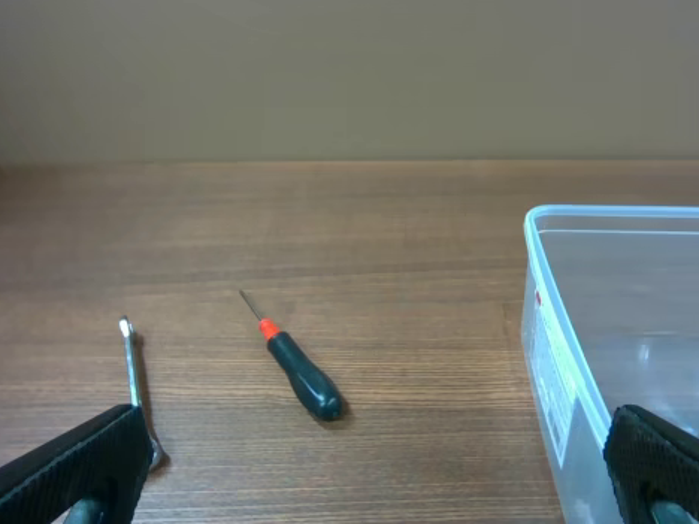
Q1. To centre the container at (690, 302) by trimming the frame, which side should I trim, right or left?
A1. left

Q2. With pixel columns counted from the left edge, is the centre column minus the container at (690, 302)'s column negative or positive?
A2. negative

